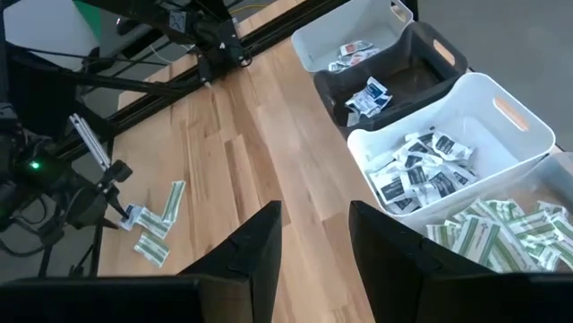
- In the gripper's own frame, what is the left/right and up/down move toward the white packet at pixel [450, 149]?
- Right: 8.1 inches / down: 2.7 inches.
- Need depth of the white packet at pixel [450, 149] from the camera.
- Approx. 15.5 inches.
